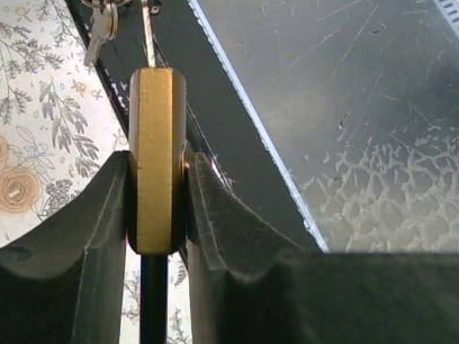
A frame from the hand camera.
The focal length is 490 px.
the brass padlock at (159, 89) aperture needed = 1.3 centimetres
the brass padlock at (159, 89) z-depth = 12.0 centimetres
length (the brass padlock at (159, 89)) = 4.5 centimetres
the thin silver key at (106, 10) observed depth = 15.8 centimetres
